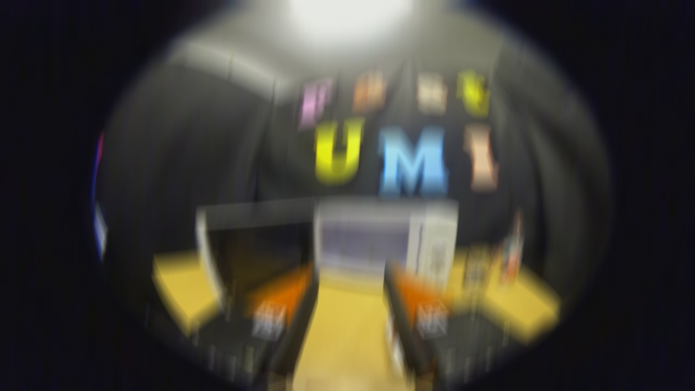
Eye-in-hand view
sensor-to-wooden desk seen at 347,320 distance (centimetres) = 29
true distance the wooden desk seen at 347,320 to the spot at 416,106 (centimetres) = 112
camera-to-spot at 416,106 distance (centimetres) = 83
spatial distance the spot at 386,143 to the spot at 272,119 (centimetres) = 93
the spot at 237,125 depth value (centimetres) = 94
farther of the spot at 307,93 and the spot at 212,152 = spot at 307,93
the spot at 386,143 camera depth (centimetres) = 86
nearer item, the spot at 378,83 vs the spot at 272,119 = spot at 378,83
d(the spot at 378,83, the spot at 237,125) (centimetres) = 103
